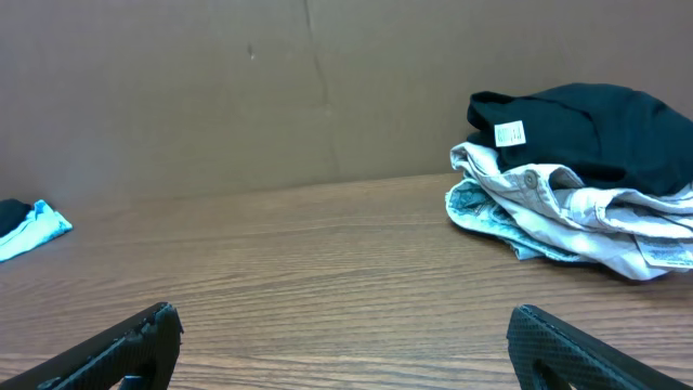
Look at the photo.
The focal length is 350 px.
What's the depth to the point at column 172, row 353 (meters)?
0.092 m
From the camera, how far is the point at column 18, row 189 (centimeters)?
73.4 cm
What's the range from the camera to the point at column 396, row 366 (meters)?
0.291 m
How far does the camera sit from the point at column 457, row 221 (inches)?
17.5 in
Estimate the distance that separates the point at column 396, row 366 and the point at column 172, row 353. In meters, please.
0.240 m
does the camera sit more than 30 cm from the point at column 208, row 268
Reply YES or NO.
YES
